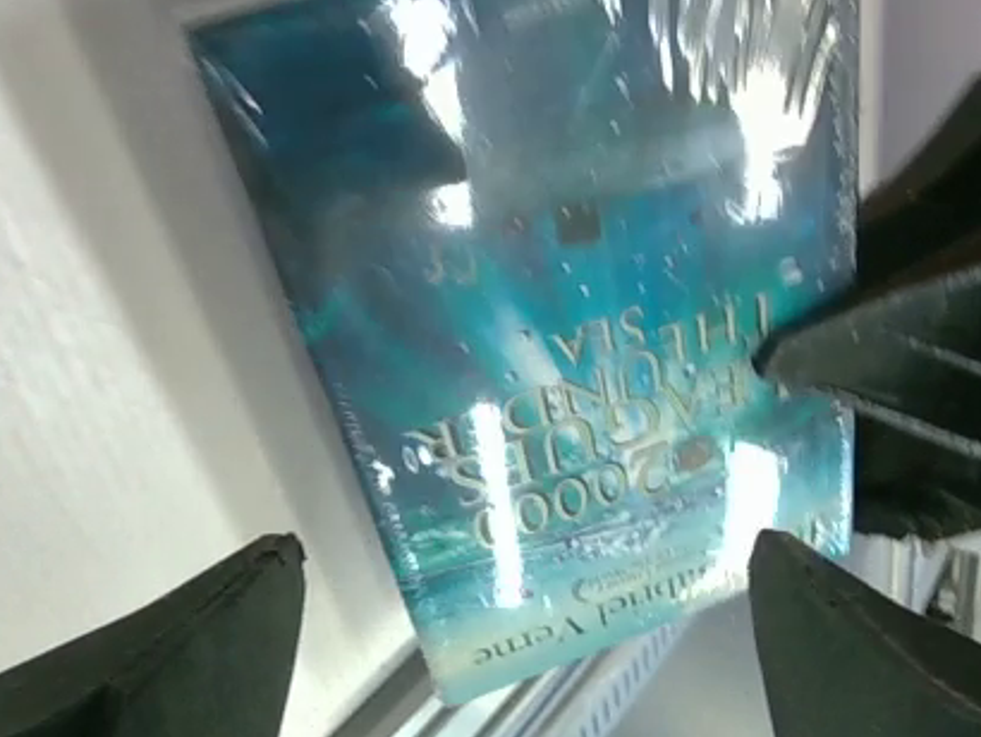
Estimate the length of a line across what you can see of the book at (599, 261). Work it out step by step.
True size ≈ 14.8 cm
Opposite edges: (316, 365), (854, 169)
Size in the image = √((854 - 316)² + (365 - 169)²) = 573 px
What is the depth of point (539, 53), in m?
0.203
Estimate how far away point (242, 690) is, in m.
0.118
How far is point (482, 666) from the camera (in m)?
0.295
